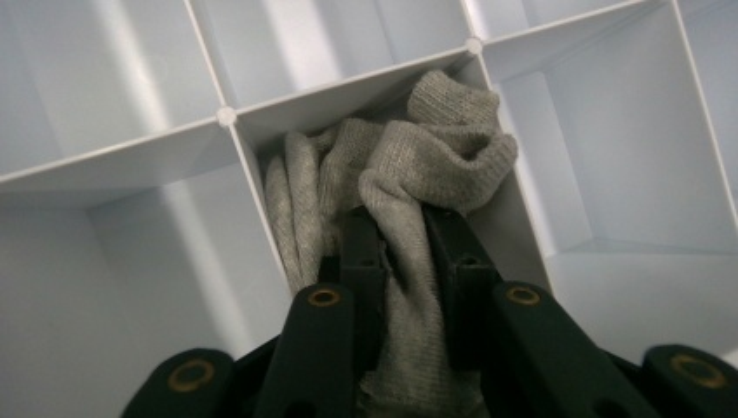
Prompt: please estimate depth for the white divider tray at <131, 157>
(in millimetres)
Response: 84mm

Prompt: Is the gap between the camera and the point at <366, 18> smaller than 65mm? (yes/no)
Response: no

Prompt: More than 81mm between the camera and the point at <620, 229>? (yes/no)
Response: yes

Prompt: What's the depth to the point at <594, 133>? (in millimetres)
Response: 138mm

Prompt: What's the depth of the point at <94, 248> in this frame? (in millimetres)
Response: 119mm

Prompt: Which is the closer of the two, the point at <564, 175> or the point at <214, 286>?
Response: the point at <214, 286>

